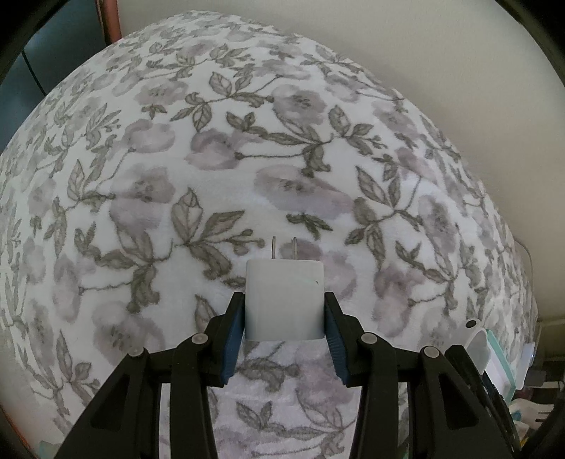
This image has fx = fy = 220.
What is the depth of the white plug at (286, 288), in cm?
11.3
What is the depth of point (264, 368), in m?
0.14
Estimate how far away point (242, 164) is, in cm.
17.9
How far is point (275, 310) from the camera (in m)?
0.10
